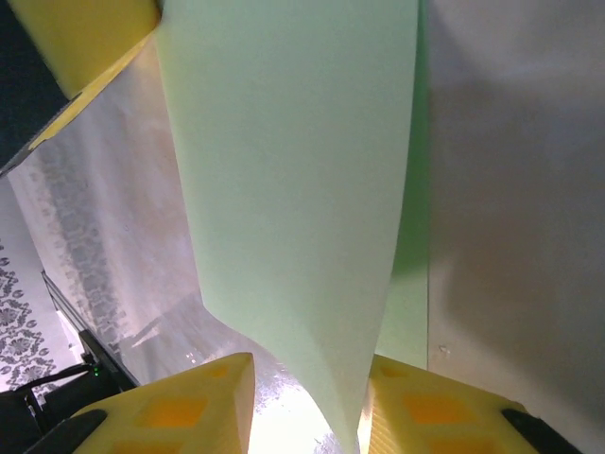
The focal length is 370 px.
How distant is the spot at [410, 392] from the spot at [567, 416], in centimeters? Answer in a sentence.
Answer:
As the crow flies, the spot at [567, 416] to the spot at [410, 392] is 3.0 centimeters.
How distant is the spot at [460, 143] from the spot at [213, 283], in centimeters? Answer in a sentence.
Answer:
As the crow flies, the spot at [213, 283] to the spot at [460, 143] is 11.8 centimeters.
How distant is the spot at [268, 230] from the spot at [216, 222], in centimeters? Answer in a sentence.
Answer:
As the crow flies, the spot at [216, 222] to the spot at [268, 230] is 3.0 centimeters.
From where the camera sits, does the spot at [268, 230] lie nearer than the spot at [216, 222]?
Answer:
Yes
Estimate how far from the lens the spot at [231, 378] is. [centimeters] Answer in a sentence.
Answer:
The camera depth at the spot at [231, 378] is 7.6 centimeters.
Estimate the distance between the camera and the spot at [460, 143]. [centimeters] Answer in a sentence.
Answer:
The depth of the spot at [460, 143] is 6.7 centimeters.
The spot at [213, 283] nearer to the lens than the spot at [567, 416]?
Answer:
No
